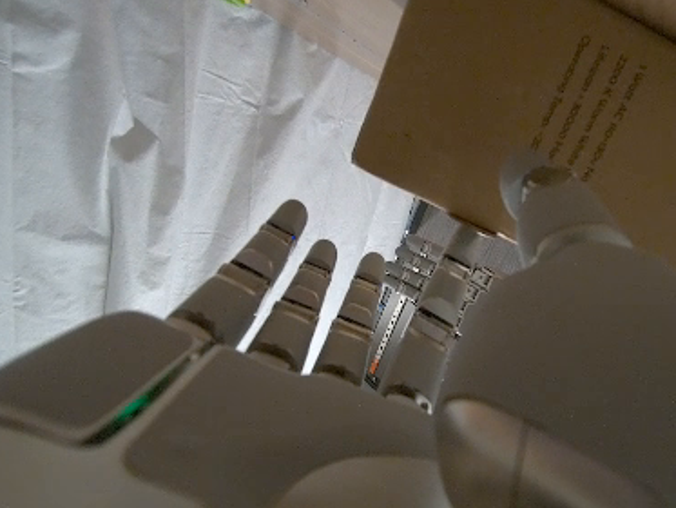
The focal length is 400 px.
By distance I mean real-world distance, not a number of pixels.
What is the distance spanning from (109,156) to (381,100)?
620 mm

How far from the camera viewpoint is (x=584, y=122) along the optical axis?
146 millimetres

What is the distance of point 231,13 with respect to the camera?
716mm

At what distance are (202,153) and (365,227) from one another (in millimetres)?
508

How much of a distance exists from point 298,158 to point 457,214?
0.776 metres

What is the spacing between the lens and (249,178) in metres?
0.854

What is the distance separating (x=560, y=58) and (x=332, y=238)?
3.095 feet

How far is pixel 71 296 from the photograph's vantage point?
74.2 centimetres

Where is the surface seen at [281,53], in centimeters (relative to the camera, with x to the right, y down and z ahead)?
(-9.8, -34.4, 79.4)

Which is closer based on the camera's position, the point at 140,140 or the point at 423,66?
the point at 423,66

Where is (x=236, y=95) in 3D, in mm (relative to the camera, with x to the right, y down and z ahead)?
(-176, -263, 777)

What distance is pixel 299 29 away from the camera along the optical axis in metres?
0.729

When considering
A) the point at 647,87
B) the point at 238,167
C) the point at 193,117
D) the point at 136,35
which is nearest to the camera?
the point at 647,87

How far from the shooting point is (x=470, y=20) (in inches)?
5.86

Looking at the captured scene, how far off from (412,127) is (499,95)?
0.115ft

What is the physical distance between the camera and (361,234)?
1160 mm

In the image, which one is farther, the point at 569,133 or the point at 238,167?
the point at 238,167

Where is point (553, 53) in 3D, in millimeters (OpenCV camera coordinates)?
(81, -69, 144)

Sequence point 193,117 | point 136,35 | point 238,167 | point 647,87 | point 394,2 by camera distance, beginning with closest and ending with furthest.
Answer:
point 647,87, point 394,2, point 136,35, point 193,117, point 238,167

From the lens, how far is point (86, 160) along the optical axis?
2.164 feet

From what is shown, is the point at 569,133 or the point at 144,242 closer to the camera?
the point at 569,133

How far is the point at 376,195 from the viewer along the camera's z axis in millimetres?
1133

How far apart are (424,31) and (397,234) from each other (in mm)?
1147
